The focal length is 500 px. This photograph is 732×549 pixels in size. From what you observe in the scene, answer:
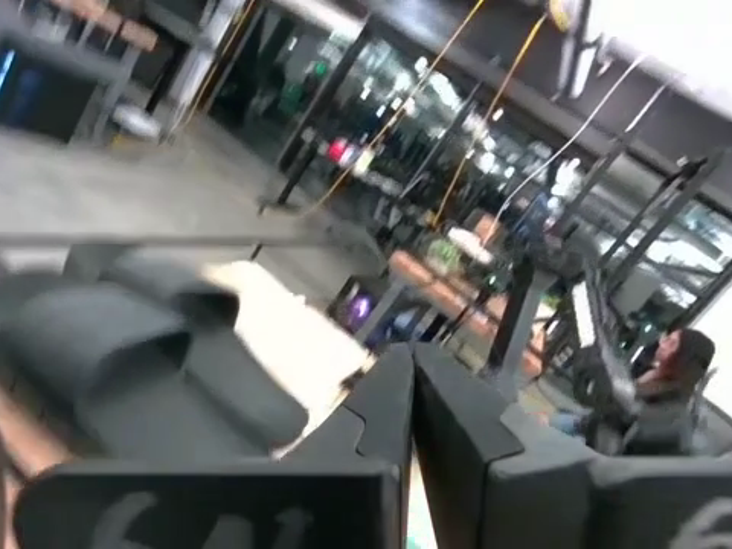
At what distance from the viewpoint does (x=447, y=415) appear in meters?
0.073

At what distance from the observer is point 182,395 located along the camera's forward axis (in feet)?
1.090

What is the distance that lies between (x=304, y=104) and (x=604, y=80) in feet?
9.629

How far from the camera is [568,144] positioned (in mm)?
4537

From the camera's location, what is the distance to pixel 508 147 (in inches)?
183.97

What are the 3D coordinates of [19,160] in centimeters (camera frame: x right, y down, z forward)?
(-192.5, -63.0, 272.8)

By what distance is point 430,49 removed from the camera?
4.867m

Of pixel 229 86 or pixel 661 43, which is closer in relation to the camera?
pixel 661 43

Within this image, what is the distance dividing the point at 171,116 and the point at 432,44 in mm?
2644

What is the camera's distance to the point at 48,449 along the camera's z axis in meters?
0.282

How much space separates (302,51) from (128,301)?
17.957 feet

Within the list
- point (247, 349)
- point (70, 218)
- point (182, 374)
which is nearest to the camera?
point (182, 374)

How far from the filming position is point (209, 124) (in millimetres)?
5614

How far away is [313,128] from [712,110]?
367.3 centimetres

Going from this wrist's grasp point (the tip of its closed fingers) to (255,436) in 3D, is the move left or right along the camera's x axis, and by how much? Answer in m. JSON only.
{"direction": "left", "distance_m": 0.086}

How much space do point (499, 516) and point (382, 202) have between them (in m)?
4.982

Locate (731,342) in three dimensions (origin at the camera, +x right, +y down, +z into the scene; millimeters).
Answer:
(3038, 565, 4045)

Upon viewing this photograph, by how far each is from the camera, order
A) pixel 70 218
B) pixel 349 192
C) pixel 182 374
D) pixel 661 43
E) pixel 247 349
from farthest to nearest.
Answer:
pixel 349 192 > pixel 661 43 > pixel 70 218 > pixel 247 349 > pixel 182 374

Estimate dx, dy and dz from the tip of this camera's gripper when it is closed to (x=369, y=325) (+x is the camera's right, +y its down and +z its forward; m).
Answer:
(0.007, 0.233, 2.342)

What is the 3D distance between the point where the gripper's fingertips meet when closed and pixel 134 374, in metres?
0.273

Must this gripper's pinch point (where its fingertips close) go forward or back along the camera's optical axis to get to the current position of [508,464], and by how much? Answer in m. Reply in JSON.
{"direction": "back", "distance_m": 0.053}

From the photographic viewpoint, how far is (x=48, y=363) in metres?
0.265

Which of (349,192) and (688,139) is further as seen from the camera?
(349,192)

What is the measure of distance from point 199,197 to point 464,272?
2468 mm

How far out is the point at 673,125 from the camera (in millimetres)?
4316

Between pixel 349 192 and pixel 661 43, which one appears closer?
pixel 661 43

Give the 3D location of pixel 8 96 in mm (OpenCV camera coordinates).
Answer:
(-2082, -1034, 2864)
